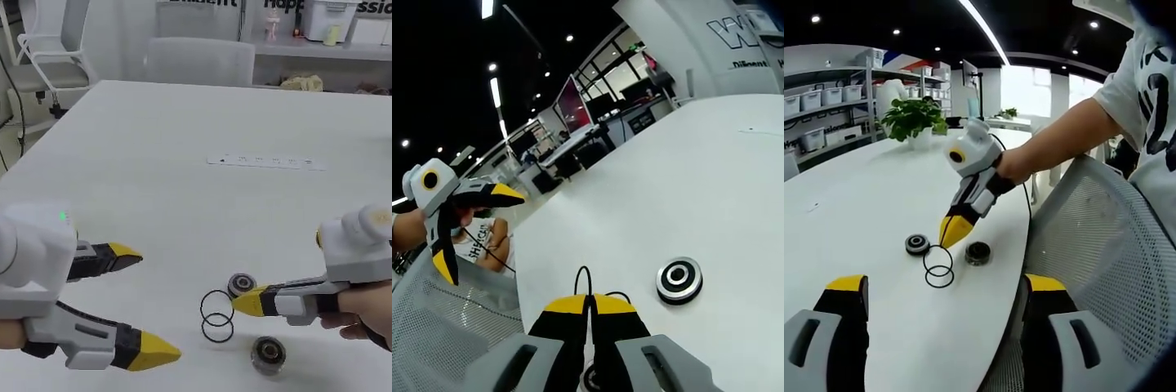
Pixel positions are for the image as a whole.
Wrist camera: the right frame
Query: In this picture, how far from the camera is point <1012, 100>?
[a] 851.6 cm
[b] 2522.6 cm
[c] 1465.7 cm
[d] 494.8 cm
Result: d
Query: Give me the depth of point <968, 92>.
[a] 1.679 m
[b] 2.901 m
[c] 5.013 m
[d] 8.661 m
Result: c
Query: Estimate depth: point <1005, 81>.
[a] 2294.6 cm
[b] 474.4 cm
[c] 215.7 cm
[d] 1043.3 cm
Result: b
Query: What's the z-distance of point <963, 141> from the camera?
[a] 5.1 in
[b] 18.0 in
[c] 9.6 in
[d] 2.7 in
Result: c
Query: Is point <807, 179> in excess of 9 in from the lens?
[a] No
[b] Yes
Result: b
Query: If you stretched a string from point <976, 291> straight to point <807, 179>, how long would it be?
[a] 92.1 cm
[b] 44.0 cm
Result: a
